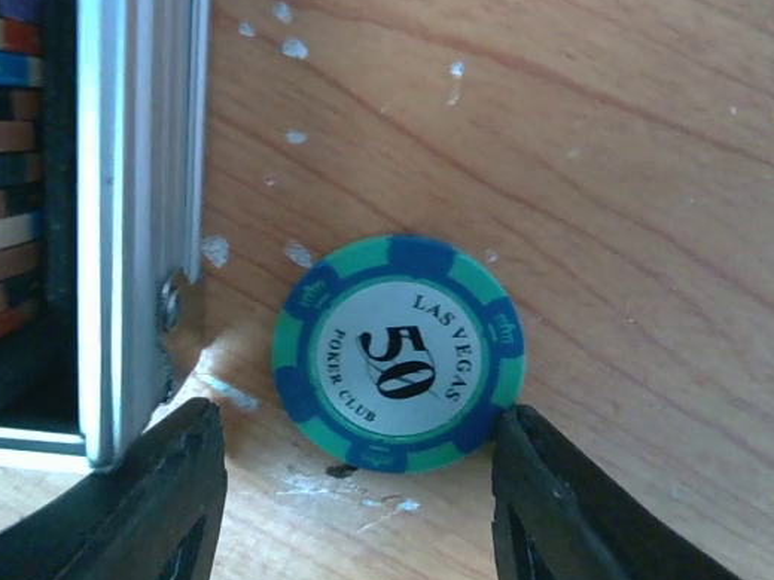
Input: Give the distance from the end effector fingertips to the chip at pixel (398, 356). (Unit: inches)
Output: 0.6 in
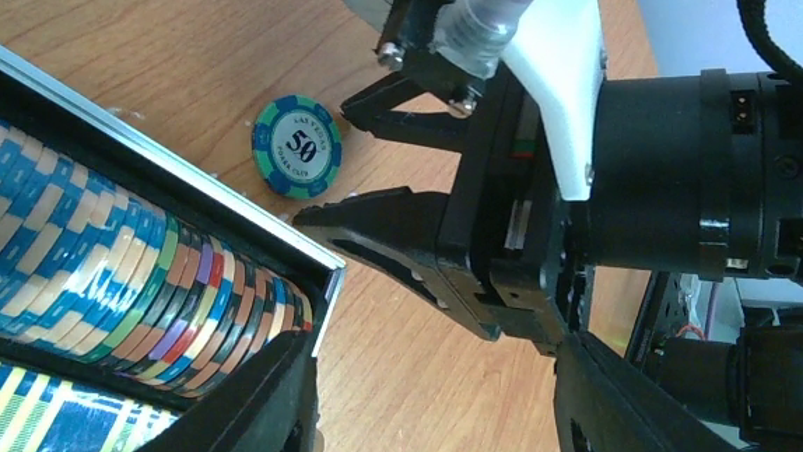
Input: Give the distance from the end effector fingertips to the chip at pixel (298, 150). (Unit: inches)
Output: 5.2 in
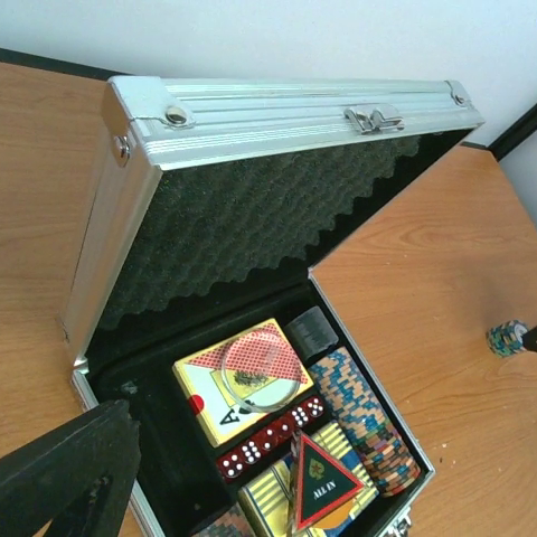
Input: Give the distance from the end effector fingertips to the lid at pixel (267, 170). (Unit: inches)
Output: 5.4 in
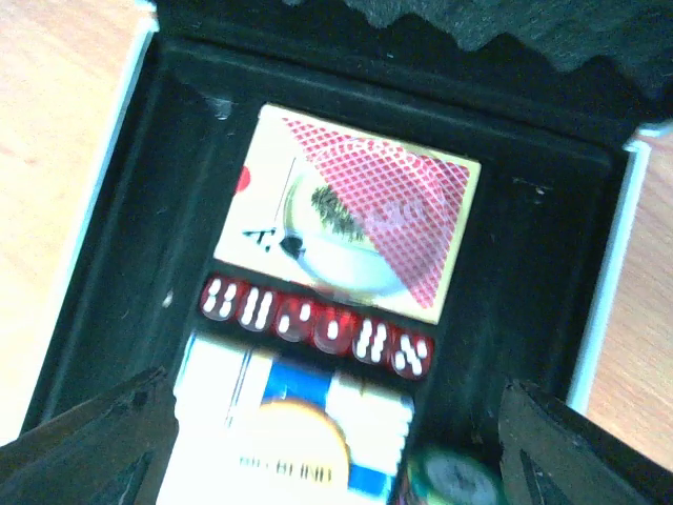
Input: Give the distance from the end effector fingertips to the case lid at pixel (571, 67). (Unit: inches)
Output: 5.3 in
